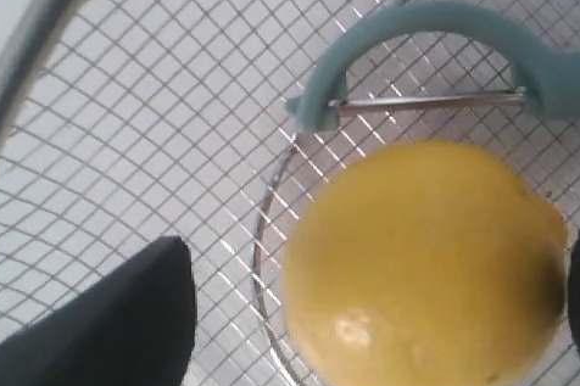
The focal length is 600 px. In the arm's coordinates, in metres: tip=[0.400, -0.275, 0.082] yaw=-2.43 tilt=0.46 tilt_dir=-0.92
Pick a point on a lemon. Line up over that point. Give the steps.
Lemon: pixel (419, 273)
Going straight down, the gripper lands at: (383, 277)
Gap right in the picture: about 0.006 m
Gap up in the picture: about 0.003 m
Picture right, in the arm's axes = (cos(yaw), sin(yaw)) = (cos(-2.43), sin(-2.43)) = (-0.757, -0.653)
Picture up, in the arm's axes = (-sin(yaw), cos(yaw)) = (0.653, -0.757)
Move = gap right * picture right + gap up * picture up = 0.006 * (-0.757, -0.653) + 0.003 * (0.653, -0.757) = (-0.003, -0.006) m
Goal = tip + move = (0.400, -0.275) + (-0.003, -0.006) = (0.397, -0.281) m
Length of the move = sqrt((-0.003)^2 + (-0.006)^2) = 0.007 m
Lined up before moving (within 0.02 m)? 0.007 < 0.02, so yes
